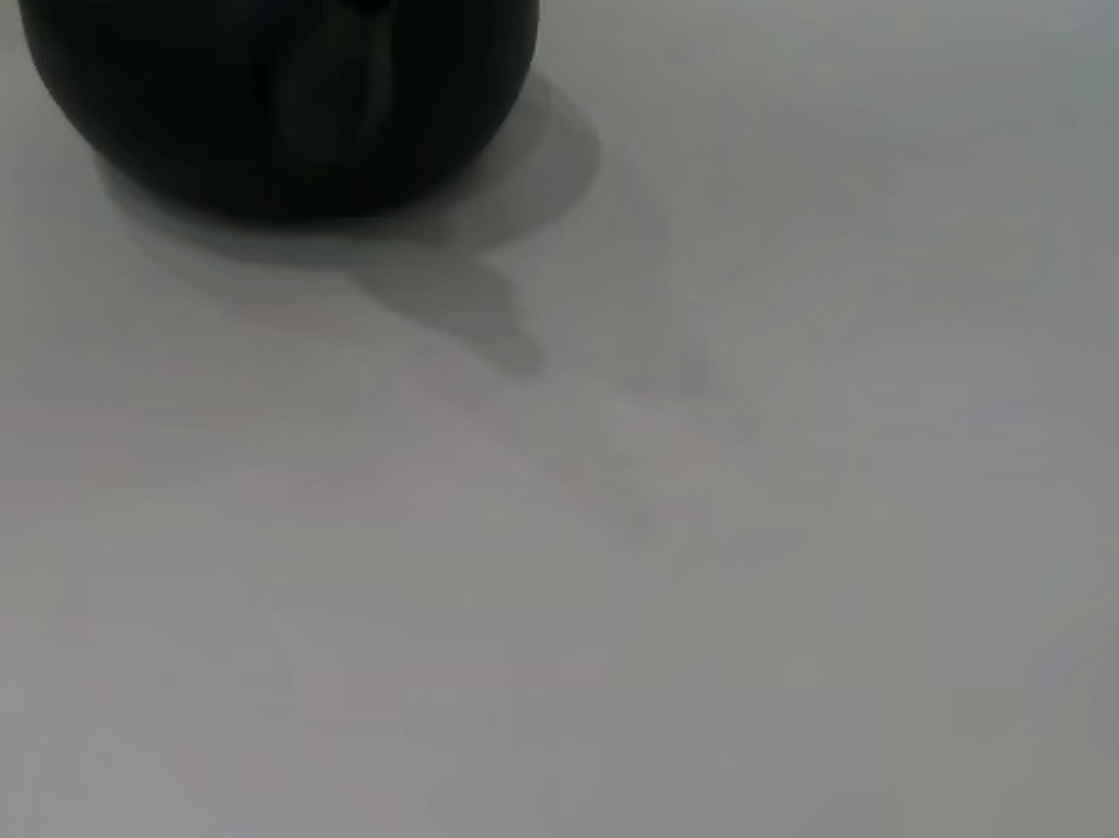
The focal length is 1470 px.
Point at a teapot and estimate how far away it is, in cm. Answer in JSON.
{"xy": [279, 52], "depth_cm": 33.2}
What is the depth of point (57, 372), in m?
0.34
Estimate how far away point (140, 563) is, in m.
0.30
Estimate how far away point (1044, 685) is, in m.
0.28
